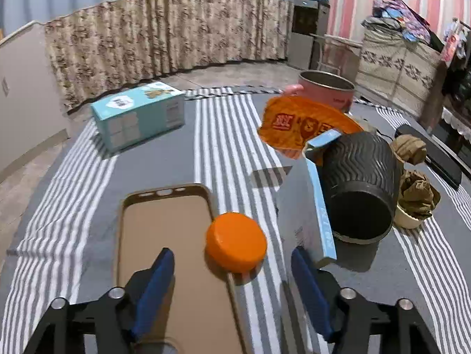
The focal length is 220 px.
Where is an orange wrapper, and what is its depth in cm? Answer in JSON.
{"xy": [301, 124], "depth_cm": 16.3}
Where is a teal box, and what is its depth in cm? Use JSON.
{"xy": [137, 114], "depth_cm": 21.1}
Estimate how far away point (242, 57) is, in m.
2.260
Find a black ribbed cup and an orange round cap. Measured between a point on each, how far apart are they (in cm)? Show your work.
Black ribbed cup: pixel (360, 177), depth ~ 12.0 cm
Orange round cap: pixel (236, 242), depth ~ 12.4 cm
Gap in the image plane ~ 8.9 cm
Depth gap = 12.4 - 12.0 = 0.4 cm
Distance = sqrt(gap in the image plane**2 + depth gap**2) = sqrt(8.9**2 + 0.4**2) = 8.9 cm
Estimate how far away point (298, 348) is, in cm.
9.9
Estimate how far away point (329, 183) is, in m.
0.134
